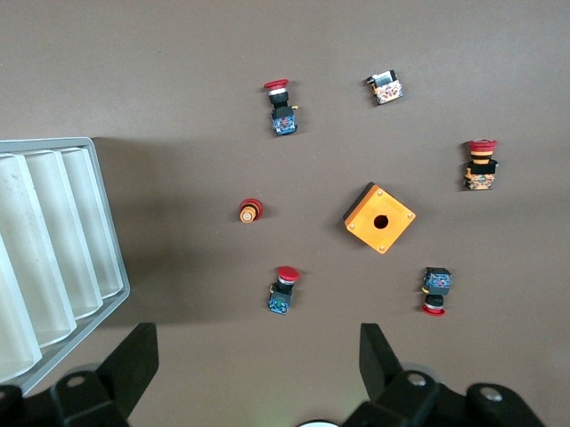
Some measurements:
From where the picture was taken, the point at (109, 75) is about 0.537 metres away.
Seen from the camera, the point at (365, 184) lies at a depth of 0.562 metres.
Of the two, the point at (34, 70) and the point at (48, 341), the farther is the point at (34, 70).
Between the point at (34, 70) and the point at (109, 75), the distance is 0.121 metres.
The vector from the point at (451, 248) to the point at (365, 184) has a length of 0.187 metres.
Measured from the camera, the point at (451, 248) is 0.583 metres away.
